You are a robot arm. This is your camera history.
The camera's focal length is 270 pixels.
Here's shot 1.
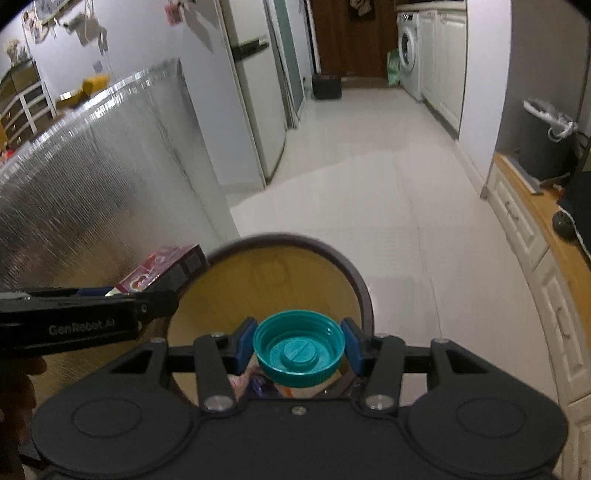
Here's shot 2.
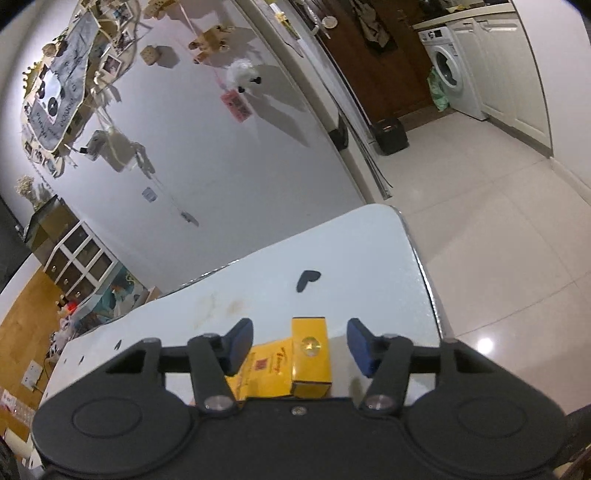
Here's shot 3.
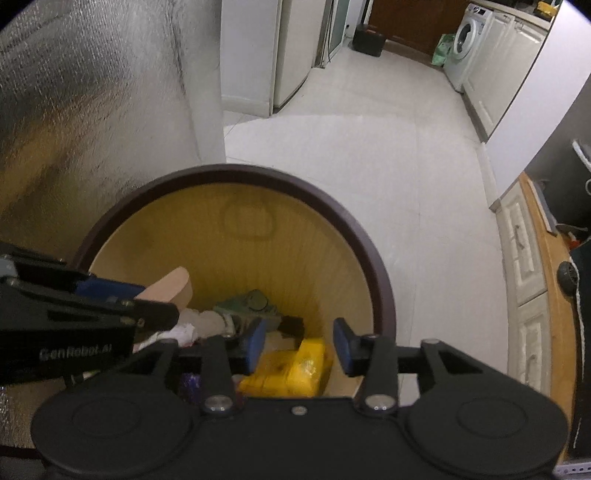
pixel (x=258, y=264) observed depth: 13 inches
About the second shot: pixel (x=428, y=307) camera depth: 7 inches
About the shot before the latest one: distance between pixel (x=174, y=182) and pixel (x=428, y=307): 37 inches
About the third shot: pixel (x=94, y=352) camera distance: 3 inches
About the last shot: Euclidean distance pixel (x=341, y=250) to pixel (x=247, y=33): 40 inches
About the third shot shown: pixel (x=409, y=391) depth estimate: 25 inches
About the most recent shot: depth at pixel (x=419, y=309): 29 inches
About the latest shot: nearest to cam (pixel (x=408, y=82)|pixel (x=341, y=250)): Pixel (x=341, y=250)
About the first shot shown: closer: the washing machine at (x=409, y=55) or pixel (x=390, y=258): Pixel (x=390, y=258)
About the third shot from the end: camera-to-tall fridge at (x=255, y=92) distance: 42 inches
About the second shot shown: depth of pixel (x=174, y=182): 35 inches
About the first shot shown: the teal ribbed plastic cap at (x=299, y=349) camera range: 5 inches
